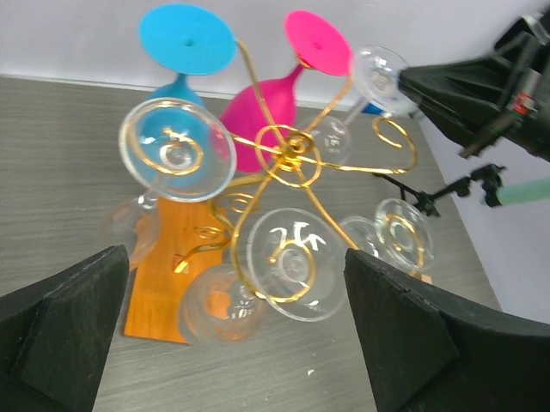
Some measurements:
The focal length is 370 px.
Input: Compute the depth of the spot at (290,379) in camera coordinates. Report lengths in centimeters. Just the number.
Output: 55
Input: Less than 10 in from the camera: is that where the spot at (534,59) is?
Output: no
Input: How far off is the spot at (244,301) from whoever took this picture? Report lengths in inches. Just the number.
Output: 12
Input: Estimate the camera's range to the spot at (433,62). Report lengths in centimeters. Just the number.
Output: 85
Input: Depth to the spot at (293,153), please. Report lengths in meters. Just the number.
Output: 0.29
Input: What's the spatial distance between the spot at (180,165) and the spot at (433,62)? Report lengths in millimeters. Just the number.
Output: 805
